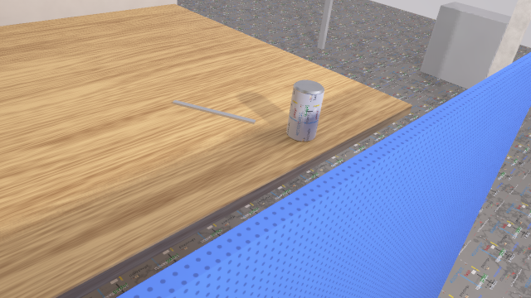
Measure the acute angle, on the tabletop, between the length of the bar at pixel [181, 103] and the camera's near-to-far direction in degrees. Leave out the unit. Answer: 76
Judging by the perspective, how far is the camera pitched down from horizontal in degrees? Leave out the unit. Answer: 32
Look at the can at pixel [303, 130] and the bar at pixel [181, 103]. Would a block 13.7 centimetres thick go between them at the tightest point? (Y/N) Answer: N
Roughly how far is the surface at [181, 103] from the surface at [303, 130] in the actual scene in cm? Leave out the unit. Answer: 30.6
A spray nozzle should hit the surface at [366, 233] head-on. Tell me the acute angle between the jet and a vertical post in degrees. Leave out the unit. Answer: 90
